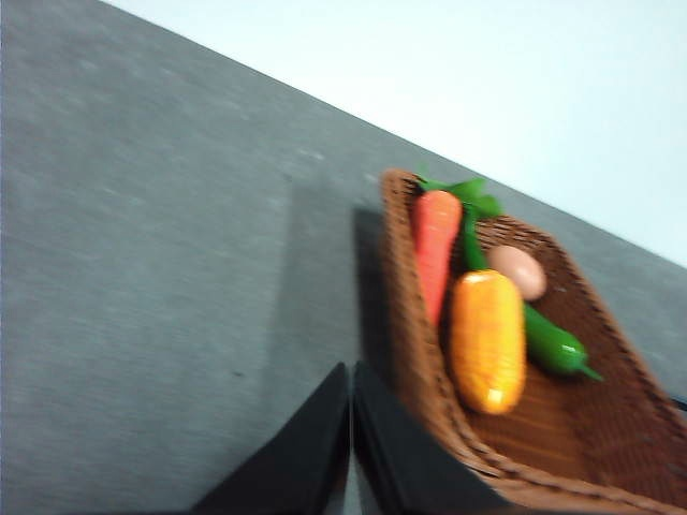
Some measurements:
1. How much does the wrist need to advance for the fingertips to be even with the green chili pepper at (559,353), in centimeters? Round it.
about 20 centimeters
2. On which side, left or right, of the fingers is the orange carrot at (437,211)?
right
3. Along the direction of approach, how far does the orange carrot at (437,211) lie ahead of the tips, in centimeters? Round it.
about 27 centimeters
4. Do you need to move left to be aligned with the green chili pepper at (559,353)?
no
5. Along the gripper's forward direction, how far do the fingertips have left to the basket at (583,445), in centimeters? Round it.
about 16 centimeters
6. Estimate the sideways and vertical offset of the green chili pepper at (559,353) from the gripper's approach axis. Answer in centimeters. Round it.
right 15 centimeters / down 12 centimeters
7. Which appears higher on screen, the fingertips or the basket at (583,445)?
the fingertips
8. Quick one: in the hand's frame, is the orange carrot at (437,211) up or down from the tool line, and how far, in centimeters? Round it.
down 3 centimeters
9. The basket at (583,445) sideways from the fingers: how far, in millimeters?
right 154 millimeters
